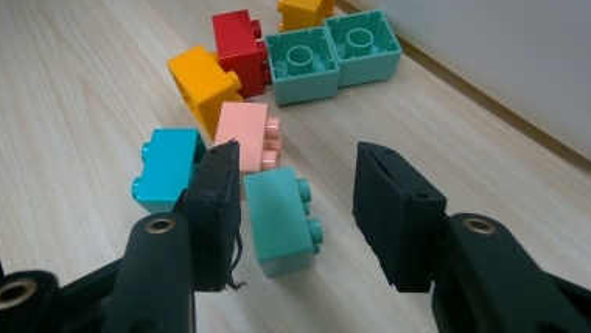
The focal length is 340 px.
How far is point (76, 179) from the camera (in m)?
0.166
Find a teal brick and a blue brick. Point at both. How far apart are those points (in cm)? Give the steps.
Teal brick: pixel (282, 220), depth ≈ 11.5 cm
Blue brick: pixel (168, 164), depth ≈ 13.0 cm
Difference in the image plane ≈ 4.7 cm
Depth difference = 13.0 − 11.5 = 1.5 cm
Total distance = √(difference in the image plane² + depth difference²) = √(4.7² + 1.5²) = 4.9 cm
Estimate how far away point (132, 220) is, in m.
0.153
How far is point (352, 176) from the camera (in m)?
0.155
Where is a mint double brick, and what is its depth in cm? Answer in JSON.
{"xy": [328, 58], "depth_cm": 16.6}
